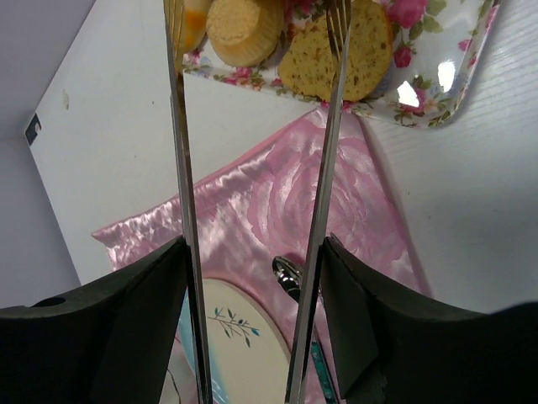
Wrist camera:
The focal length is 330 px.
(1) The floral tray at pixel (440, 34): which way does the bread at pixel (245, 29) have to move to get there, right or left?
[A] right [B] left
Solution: A
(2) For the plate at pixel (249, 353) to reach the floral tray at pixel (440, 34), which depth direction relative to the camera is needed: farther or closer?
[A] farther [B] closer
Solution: B
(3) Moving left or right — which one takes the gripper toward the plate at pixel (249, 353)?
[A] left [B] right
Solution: A
